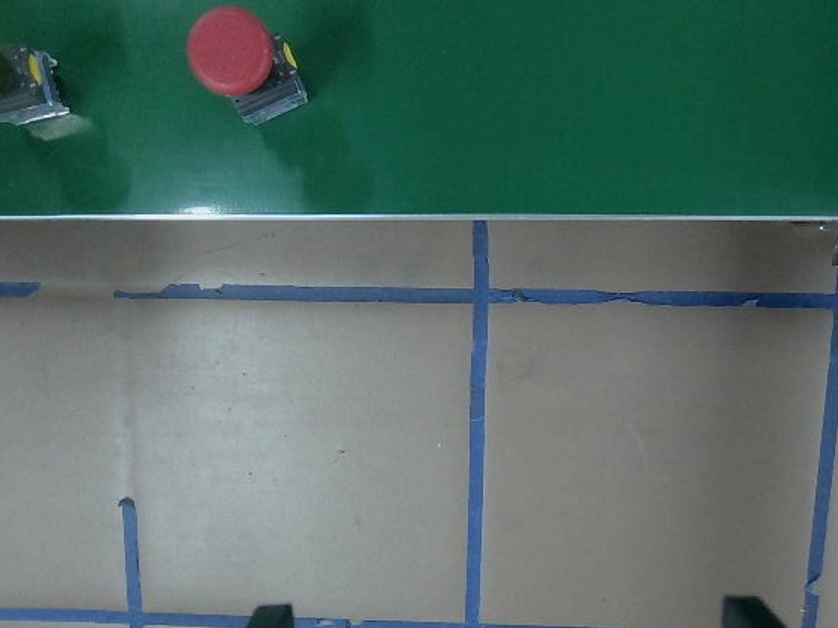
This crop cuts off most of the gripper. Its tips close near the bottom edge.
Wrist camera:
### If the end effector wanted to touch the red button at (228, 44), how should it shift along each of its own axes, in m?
0.117 meters left / 0.187 meters up / 0.190 meters forward

